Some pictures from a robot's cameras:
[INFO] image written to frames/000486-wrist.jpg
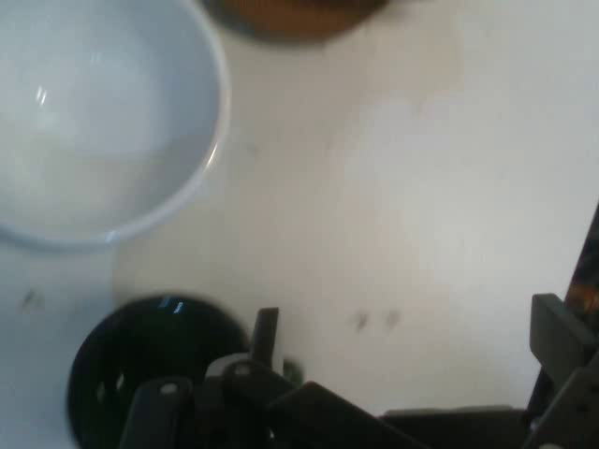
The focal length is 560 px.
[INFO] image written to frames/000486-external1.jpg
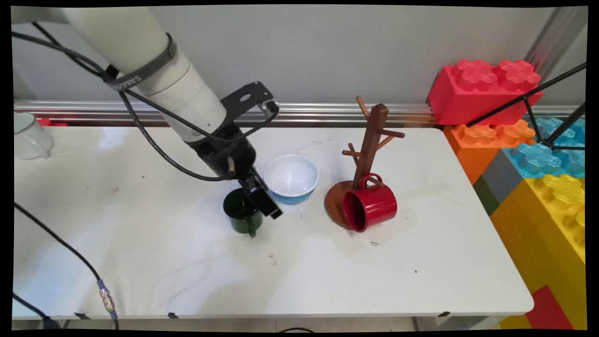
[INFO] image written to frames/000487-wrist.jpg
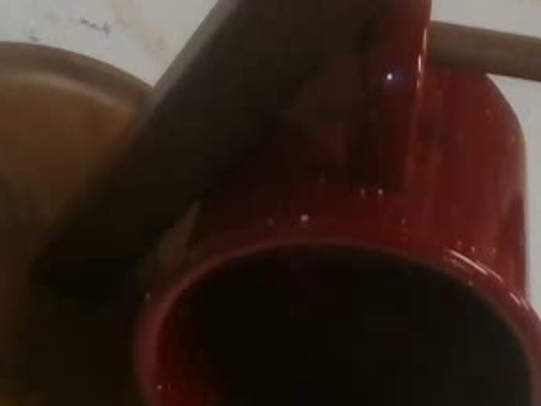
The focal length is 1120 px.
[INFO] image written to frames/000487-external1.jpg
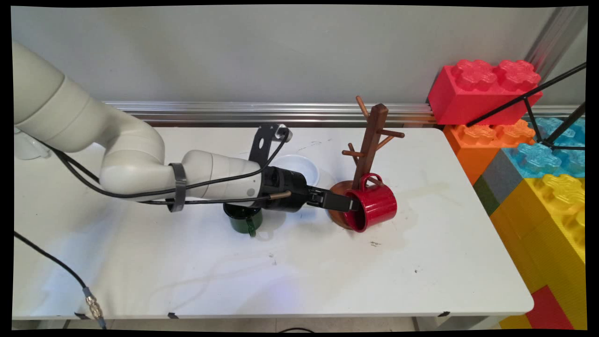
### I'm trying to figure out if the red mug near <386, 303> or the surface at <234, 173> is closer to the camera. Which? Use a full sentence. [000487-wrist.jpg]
The nearer to the camera, of the red mug near <386, 303> and the surface at <234, 173>, is the surface at <234, 173>.

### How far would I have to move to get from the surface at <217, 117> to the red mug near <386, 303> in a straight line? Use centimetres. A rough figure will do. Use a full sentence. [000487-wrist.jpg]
Between the surface at <217, 117> and the red mug near <386, 303>, the distance is 9 cm.

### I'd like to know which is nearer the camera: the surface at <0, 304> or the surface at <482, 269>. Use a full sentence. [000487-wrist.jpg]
Comparing the surface at <0, 304> with the surface at <482, 269>, the nearer to the camera is the surface at <482, 269>.

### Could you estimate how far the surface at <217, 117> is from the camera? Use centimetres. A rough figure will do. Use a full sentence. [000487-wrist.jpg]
The scene depth at the surface at <217, 117> is 25 cm.

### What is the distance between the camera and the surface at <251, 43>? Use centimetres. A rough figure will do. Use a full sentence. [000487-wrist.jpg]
Along the camera's viewing axis, the surface at <251, 43> is 24 cm out.

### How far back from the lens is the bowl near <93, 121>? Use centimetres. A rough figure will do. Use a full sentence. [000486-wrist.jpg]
The estimated depth of the bowl near <93, 121> from the camera is 32 cm.

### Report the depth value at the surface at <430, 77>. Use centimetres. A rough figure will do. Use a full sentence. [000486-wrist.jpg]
The distance from the camera to the surface at <430, 77> is 39 cm.

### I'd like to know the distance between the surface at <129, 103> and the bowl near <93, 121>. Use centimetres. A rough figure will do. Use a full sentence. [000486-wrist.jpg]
As the crow flies, the surface at <129, 103> to the bowl near <93, 121> is 2 cm.

